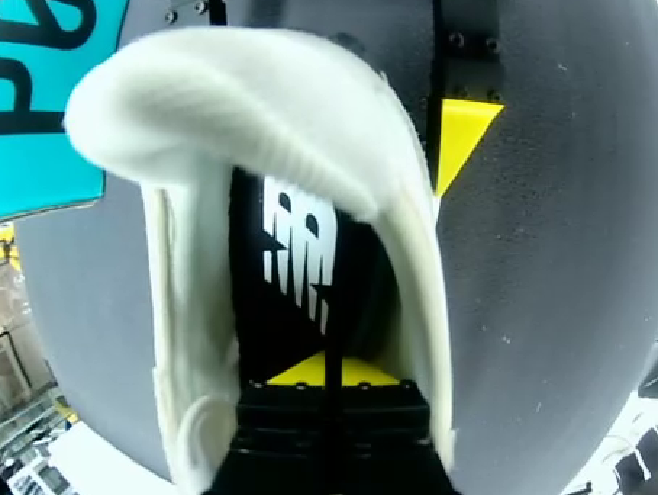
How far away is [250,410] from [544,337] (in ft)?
0.496

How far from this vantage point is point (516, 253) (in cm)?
12.7

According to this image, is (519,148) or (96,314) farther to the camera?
(96,314)

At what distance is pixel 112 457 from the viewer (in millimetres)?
292

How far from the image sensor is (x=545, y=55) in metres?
0.099

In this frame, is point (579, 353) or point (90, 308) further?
point (90, 308)

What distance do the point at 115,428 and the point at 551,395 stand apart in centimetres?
48.4

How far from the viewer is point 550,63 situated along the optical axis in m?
0.100

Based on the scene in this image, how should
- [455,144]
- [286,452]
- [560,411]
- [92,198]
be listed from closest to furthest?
[286,452] → [455,144] → [560,411] → [92,198]

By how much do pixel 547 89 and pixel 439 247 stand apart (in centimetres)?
9.8

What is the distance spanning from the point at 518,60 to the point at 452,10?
0.218 ft

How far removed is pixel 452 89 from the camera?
7.7 cm

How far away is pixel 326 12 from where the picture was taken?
120 mm

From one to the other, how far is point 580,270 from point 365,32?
0.161 meters

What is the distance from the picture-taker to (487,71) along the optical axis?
0.238ft

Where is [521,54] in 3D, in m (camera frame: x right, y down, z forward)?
(0.092, -0.092, 0.103)

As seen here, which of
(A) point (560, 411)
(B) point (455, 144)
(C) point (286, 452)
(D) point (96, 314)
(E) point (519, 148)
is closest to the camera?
(C) point (286, 452)

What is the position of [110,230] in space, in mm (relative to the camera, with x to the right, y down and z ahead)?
(-164, -13, 187)

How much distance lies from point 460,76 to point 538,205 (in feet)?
0.265

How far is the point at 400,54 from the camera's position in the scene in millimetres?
118

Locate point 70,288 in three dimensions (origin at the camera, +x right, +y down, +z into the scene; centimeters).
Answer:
(-26.4, 4.2, 22.7)

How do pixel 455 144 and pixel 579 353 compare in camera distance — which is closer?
pixel 455 144

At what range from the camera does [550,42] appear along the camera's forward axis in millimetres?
96
